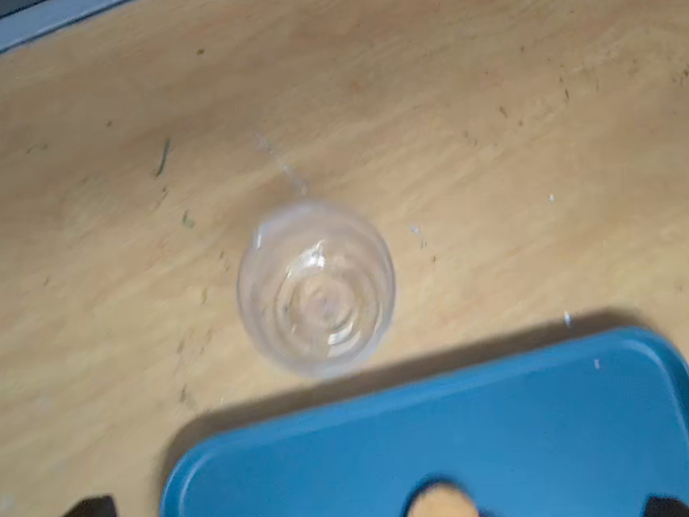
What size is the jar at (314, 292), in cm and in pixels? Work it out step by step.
Actual span: about 9.6 cm
Edge pixels: (284, 366), (350, 210)
Span in pixels = sqrt((350 - 284)^2 + (366 - 210)^2) = 169 px
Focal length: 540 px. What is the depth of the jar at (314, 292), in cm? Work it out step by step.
Distance = focal length * actual span / span in pixels = 540 * 9.6 / 169 = 30.7 cm
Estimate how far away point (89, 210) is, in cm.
32.8
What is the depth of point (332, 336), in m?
0.318
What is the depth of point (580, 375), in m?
0.322
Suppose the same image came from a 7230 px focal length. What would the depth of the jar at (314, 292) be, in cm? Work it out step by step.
Distance = focal length * actual span / span in pixels = 7230 * 9.6 / 169 = 410.7 cm
